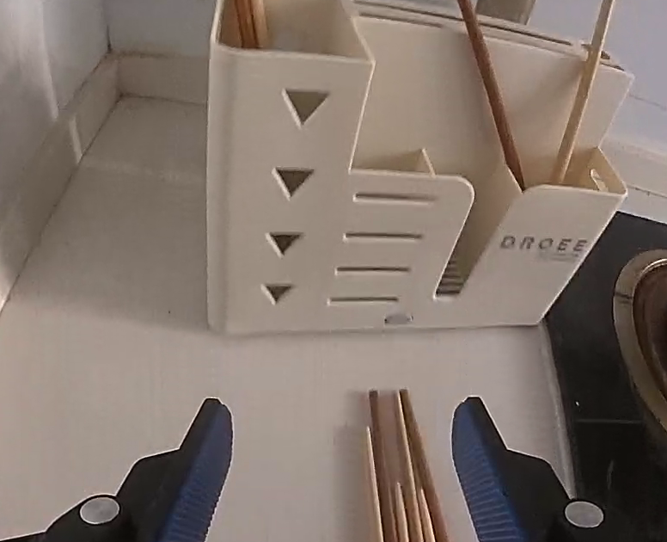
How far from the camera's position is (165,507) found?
78mm

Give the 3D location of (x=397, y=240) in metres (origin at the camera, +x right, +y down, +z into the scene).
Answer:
(0.029, -0.014, 0.241)

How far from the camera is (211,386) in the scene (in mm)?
262

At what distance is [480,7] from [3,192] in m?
0.333

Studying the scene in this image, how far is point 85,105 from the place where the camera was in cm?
35.2

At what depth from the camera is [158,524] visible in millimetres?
74

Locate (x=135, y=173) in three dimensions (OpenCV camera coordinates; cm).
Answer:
(-14.2, -7.0, 35.5)

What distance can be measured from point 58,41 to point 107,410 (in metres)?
0.247

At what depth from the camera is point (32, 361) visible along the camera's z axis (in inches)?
9.88

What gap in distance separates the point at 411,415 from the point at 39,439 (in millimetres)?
194

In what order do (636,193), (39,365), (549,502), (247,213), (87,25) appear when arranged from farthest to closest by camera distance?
(636,193) → (87,25) → (39,365) → (247,213) → (549,502)

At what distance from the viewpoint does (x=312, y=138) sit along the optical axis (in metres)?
0.192

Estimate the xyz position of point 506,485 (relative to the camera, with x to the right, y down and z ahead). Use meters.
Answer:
(0.030, 0.037, 0.083)

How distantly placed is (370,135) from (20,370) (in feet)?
0.724

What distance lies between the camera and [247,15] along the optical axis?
210 millimetres

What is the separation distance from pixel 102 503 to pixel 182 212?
0.924 feet

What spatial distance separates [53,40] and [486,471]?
356 mm

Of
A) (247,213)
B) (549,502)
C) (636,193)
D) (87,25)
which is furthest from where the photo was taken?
(636,193)

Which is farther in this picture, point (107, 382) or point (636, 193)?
point (636, 193)

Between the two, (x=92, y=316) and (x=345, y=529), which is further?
(x=92, y=316)

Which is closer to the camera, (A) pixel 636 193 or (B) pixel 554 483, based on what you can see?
(B) pixel 554 483

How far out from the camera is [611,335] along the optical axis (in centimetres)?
31.9

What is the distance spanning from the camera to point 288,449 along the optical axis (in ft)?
0.813
